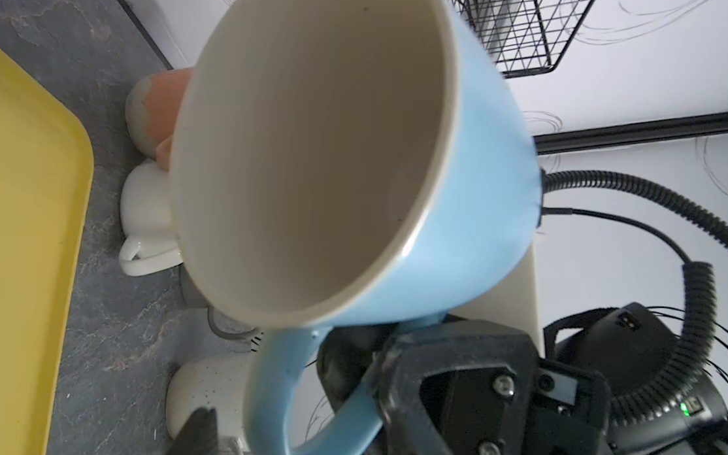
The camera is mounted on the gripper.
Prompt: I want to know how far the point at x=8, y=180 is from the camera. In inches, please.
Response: About 9.9 in.

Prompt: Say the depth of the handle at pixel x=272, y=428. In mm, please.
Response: About 96 mm.

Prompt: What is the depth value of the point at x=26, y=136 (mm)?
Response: About 267 mm.

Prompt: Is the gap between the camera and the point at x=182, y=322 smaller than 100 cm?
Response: Yes.

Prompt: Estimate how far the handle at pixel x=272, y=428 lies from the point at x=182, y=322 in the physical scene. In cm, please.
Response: About 45.7 cm.

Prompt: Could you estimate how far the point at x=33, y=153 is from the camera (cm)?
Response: About 27.2 cm.

